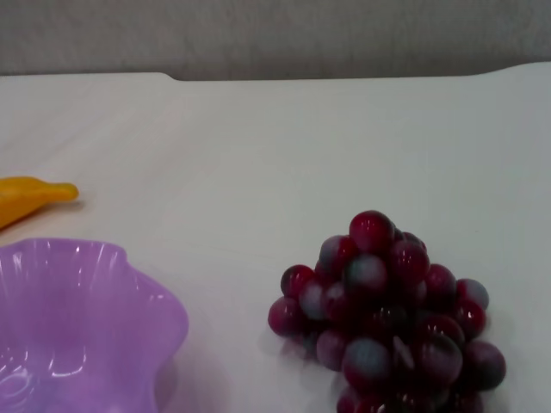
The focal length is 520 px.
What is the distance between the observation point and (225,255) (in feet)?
1.040

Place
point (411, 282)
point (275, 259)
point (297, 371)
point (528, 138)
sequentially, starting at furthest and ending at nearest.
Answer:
point (528, 138)
point (275, 259)
point (297, 371)
point (411, 282)

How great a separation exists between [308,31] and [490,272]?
322 millimetres

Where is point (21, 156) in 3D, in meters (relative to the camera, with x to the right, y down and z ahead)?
(-0.251, -0.050, 0.510)

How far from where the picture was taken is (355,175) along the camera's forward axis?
35.4 cm

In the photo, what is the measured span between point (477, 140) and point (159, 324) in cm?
24.5

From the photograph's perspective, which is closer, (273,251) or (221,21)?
(273,251)

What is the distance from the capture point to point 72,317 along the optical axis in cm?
26.5

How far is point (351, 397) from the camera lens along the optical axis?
7.95 inches

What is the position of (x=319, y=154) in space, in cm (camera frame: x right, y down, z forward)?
(2.9, -4.0, 38.6)

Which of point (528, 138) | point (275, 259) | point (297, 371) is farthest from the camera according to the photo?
point (528, 138)

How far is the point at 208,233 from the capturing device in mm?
339

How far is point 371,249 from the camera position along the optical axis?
21.2 cm

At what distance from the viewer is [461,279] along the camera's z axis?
9.36 inches

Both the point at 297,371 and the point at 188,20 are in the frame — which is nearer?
the point at 297,371

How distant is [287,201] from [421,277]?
153 millimetres

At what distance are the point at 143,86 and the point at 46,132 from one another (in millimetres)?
116

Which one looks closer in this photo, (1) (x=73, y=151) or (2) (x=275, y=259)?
(2) (x=275, y=259)

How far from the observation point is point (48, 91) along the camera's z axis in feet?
2.131

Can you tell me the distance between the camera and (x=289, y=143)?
0.411 meters

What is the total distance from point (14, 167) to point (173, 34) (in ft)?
0.720

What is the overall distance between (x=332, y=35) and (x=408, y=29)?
7.2 centimetres

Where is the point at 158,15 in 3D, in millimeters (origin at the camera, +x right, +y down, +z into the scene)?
(-134, -210, 574)
